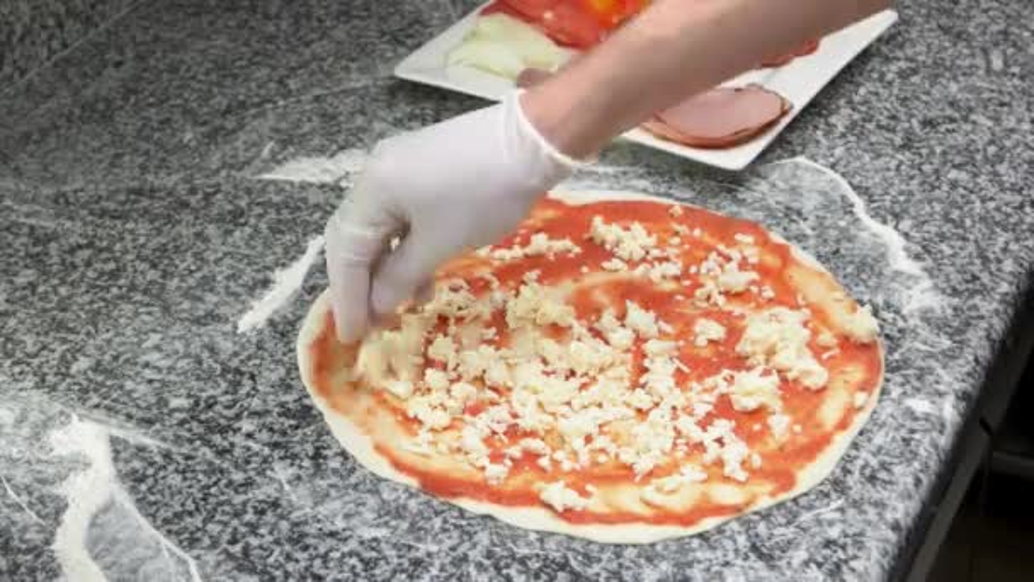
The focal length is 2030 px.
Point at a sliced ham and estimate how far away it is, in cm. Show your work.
Position in the image: (720, 118)
Edges: (643, 128), (789, 104)
Apparent span = √((789 - 643)² + (128 - 104)²) = 148 px
Actual span ≈ 9.9 cm
Distance from the camera = focal length × actual span / apparent span = 2030 × 9.9 / 148 = 135.8 cm
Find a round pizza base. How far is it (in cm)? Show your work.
Position in the image: (543, 513)
Edges: (313, 400), (834, 462)
Apparent span = √((834 - 313)² + (462 - 400)²) = 525 px
Actual span ≈ 28.8 cm
Distance from the camera = focal length × actual span / apparent span = 2030 × 28.8 / 525 = 111.4 cm
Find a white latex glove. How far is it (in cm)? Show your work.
Position in the image: (432, 206)
Edges: (330, 291), (531, 126)
Apparent span = √((531 - 330)² + (291 - 126)²) = 260 px
Actual span ≈ 14.7 cm
Distance from the camera = focal length × actual span / apparent span = 2030 × 14.7 / 260 = 114.8 cm
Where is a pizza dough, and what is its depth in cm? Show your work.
Position in the image: (624, 473)
Edges: (313, 397), (880, 361)
Apparent span = √((880 - 313)² + (397 - 361)²) = 568 px
Actual span ≈ 32.3 cm
Distance from the camera = focal length × actual span / apparent span = 2030 × 32.3 / 568 = 115.4 cm
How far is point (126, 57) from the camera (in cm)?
151.7
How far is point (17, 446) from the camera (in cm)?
114.2
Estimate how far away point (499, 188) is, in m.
1.147
